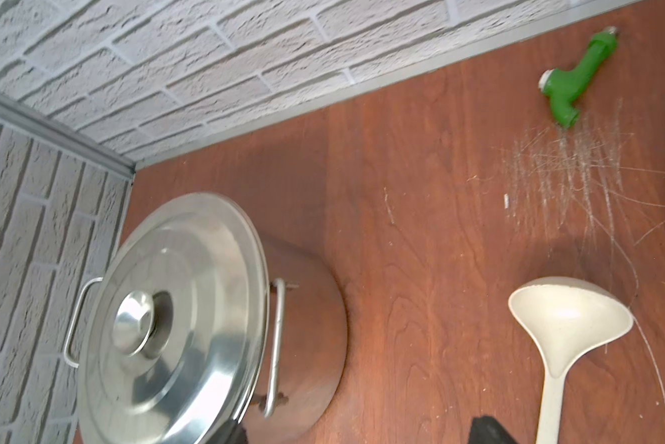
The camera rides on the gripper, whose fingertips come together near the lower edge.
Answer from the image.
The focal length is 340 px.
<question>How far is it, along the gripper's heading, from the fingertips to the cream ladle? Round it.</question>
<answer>approx. 17 centimetres</answer>
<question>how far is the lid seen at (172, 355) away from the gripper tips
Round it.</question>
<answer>approx. 27 centimetres</answer>
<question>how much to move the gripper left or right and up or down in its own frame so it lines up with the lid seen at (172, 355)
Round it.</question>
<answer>left 17 centimetres and down 13 centimetres</answer>
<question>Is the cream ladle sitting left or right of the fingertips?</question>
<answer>right</answer>
